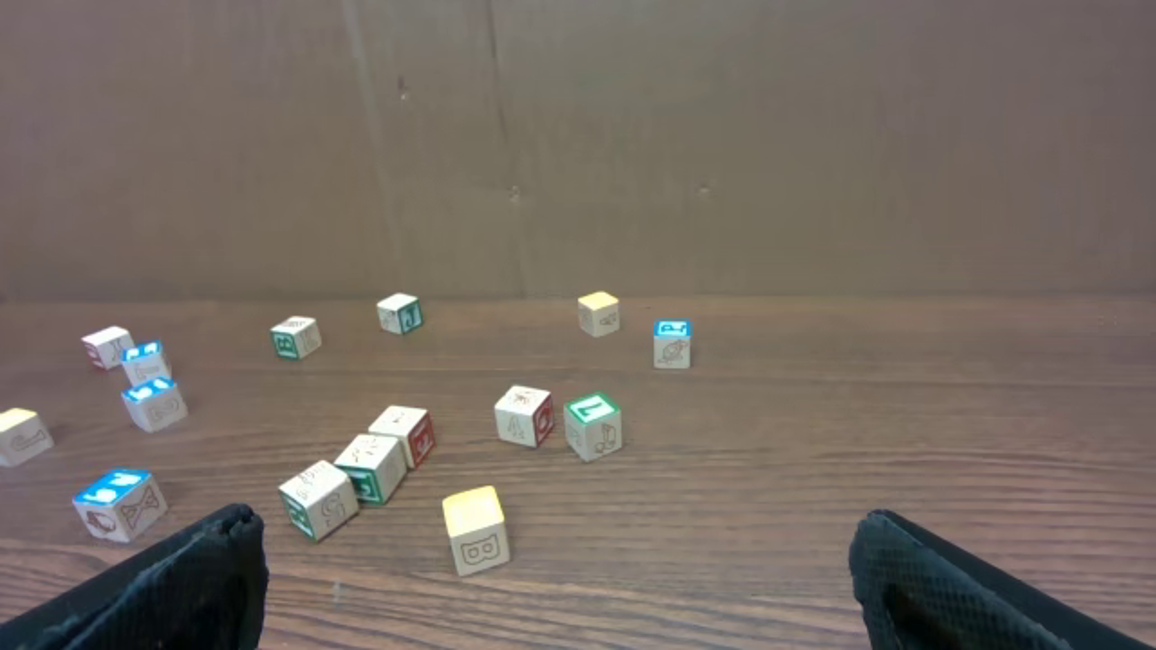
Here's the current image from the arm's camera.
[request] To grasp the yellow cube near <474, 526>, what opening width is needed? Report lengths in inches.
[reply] The yellow cube near <474, 526> has a width of 1.1 in.
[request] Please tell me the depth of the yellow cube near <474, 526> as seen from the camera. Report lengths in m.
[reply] The yellow cube near <474, 526> is at a depth of 0.306 m.
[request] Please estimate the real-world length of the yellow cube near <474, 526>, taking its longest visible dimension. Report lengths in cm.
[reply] The longest side of the yellow cube near <474, 526> is approximately 4.3 cm.
